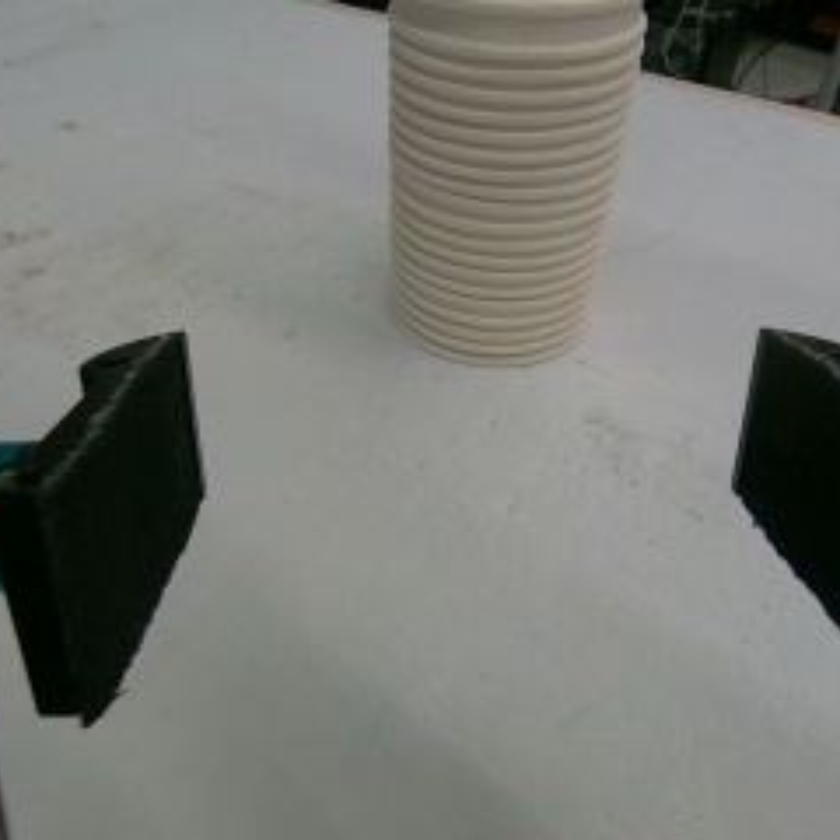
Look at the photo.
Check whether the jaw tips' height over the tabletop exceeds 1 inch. yes
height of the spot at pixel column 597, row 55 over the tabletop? 4 inches
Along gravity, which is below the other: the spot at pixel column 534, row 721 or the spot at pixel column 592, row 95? the spot at pixel column 534, row 721
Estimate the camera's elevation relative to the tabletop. 6 inches
